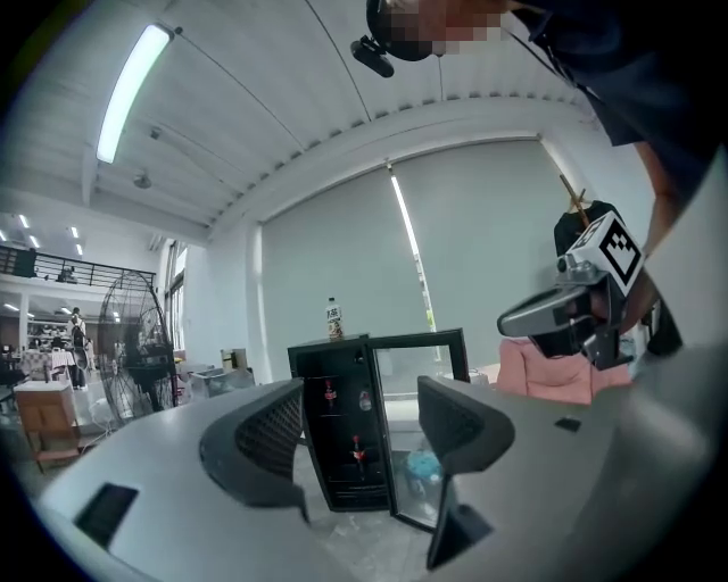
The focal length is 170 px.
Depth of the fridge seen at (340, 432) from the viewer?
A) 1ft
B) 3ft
B
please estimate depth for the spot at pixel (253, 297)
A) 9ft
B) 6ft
B
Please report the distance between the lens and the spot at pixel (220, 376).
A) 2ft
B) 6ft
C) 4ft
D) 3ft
C
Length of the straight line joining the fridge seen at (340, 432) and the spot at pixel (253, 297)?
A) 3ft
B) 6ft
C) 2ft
B
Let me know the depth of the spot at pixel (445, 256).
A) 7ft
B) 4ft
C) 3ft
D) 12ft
B
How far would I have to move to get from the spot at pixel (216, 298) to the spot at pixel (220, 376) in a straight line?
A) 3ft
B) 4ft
B
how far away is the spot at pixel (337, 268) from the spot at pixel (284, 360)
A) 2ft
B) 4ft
B
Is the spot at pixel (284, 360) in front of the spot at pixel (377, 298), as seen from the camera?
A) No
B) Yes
A
